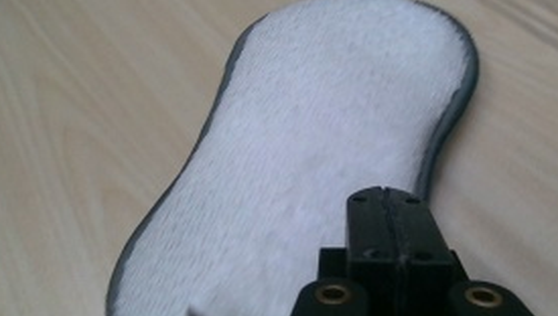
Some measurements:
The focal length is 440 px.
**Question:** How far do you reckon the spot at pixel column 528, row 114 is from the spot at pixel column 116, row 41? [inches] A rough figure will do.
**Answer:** 7

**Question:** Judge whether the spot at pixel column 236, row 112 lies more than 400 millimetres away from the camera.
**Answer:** Nope.

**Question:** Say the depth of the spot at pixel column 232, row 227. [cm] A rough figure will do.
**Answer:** 15

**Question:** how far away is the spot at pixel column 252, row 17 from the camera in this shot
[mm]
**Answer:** 217

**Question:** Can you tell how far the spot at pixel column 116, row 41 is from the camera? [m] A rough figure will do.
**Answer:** 0.23

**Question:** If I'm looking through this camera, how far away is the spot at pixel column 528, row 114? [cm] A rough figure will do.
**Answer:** 15

